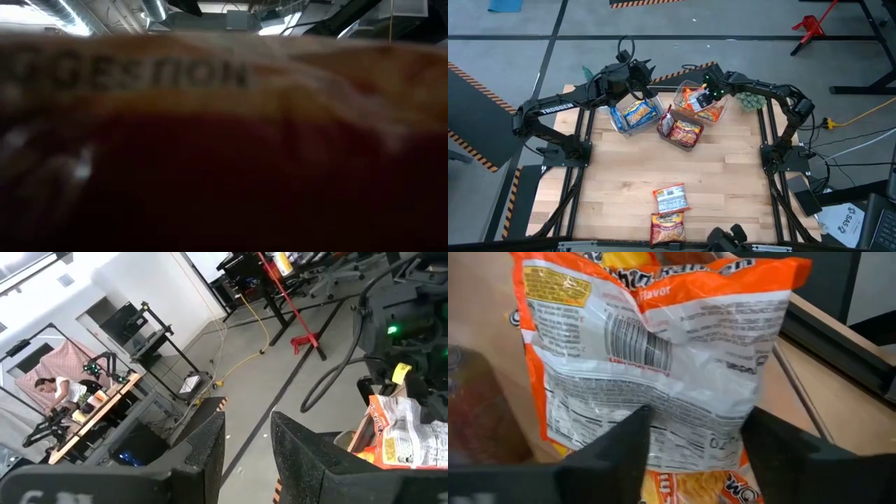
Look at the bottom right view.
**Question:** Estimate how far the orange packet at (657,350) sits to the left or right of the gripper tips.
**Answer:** Left 1.7 cm.

